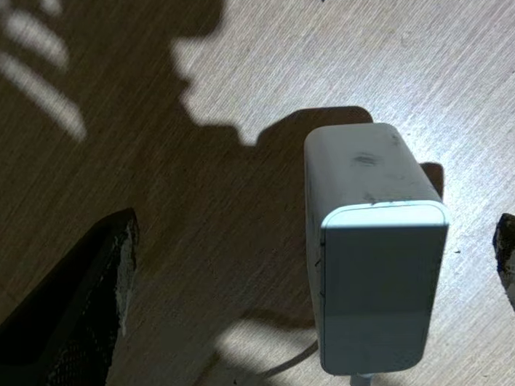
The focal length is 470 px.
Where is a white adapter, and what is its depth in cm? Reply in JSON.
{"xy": [375, 208], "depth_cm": 10.2}
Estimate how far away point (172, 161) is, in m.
0.16
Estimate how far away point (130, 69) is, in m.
0.15
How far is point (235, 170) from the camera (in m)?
0.16
